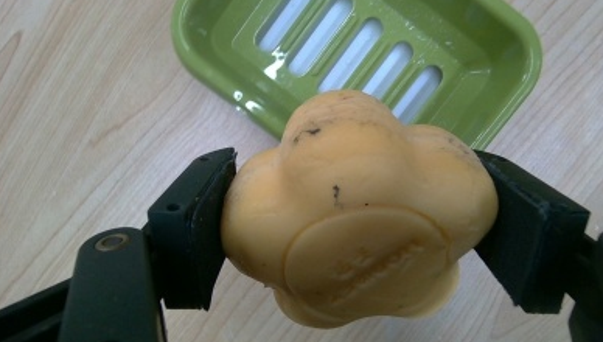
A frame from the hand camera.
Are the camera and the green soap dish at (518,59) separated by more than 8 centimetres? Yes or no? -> yes
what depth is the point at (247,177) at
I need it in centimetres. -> about 7.2 centimetres
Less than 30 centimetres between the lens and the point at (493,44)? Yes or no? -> yes
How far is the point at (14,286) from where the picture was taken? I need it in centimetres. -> about 18.4 centimetres
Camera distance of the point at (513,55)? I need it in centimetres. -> about 13.0 centimetres
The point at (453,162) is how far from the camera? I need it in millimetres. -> about 67 millimetres
